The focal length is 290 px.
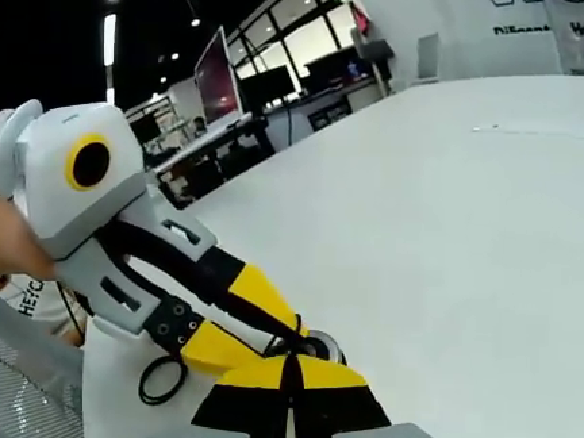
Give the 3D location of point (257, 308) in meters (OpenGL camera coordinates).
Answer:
(-0.017, -0.045, -0.138)

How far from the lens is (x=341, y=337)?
0.159m

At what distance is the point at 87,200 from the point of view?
0.109 m

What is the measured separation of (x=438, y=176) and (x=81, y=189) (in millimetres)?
314

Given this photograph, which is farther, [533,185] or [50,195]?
[533,185]

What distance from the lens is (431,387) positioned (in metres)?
0.107

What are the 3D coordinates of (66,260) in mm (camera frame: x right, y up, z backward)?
(-118, -22, -115)

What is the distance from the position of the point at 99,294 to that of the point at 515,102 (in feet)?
2.233

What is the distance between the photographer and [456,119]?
0.438 m

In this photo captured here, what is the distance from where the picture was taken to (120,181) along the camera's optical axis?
5.02 inches

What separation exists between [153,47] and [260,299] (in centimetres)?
451.1

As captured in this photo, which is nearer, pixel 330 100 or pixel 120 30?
pixel 330 100

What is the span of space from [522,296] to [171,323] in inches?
7.33

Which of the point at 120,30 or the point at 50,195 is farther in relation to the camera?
the point at 120,30

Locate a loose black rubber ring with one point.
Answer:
[164,379]

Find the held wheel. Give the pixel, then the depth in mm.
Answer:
(325,344), 132 mm

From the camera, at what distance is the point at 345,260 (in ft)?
0.736

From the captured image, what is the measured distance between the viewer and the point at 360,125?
65.7cm

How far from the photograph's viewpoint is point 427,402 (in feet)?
0.331
